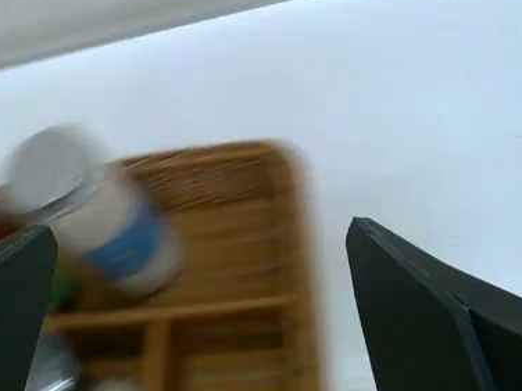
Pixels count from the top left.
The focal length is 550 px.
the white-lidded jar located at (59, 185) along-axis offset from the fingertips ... 10.8 cm
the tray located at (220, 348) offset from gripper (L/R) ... Right by 0.7 cm
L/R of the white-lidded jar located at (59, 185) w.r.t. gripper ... Left
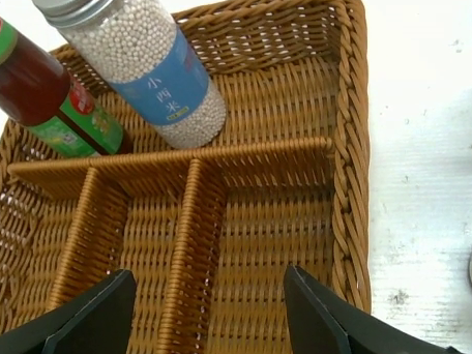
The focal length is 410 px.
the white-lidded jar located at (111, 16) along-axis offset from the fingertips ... 14.0 cm
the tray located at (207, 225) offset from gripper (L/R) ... Left by 0.4 cm
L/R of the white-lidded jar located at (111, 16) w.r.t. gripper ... Left
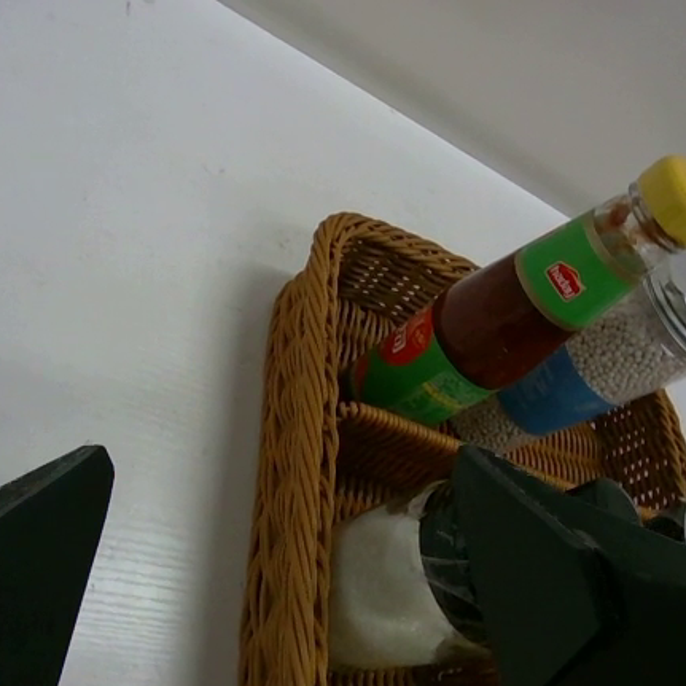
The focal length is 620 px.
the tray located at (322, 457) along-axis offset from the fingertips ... 5.9 cm
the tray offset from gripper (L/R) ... Right by 1.4 cm
